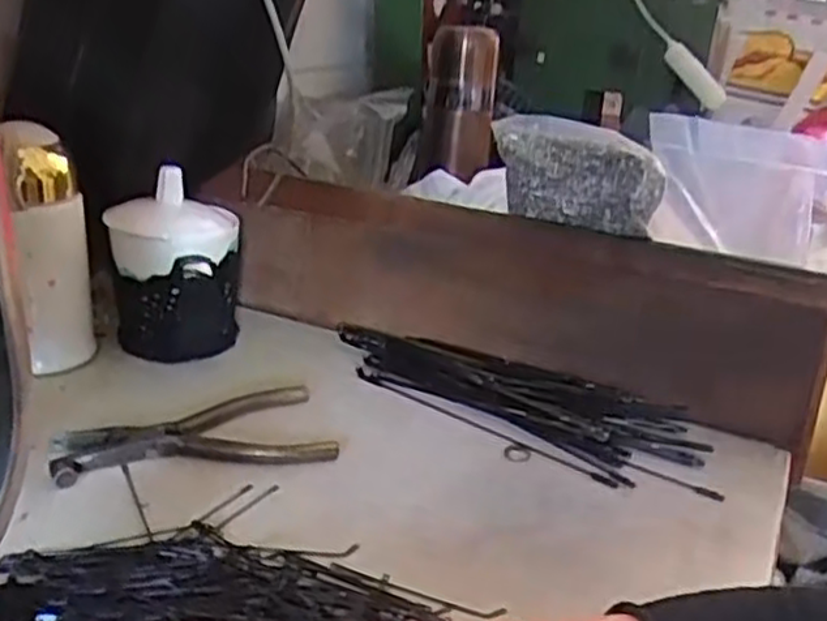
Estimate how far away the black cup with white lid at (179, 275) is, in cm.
60.6
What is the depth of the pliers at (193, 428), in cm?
51.4
